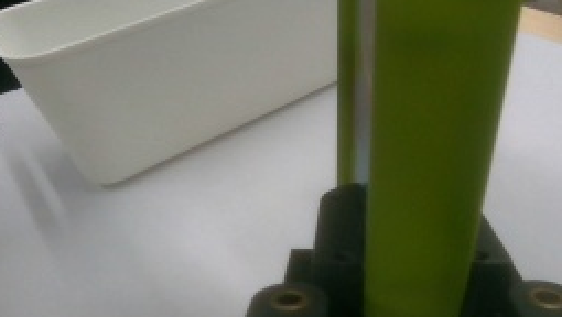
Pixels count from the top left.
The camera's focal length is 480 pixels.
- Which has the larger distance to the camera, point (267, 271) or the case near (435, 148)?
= point (267, 271)
